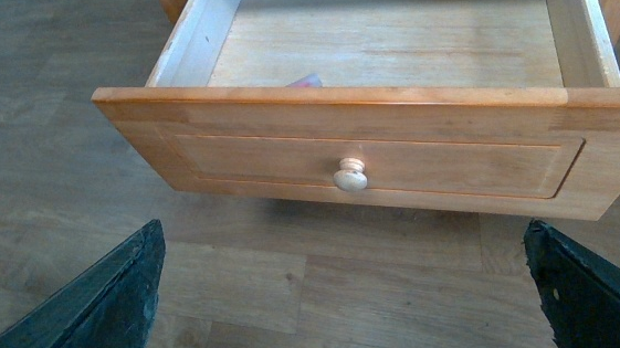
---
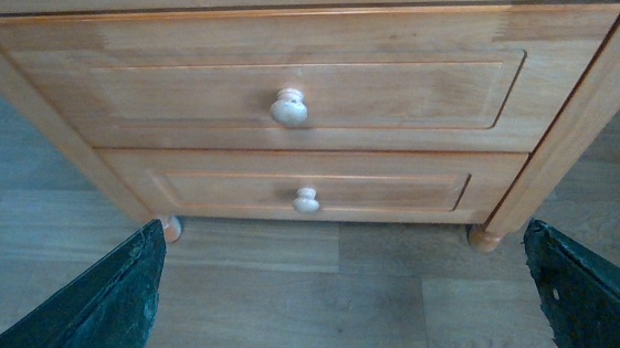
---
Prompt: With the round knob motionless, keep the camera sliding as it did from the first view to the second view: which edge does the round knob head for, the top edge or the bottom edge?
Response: the top edge

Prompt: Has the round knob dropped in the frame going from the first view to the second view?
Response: no

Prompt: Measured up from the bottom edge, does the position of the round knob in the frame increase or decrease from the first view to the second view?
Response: increase

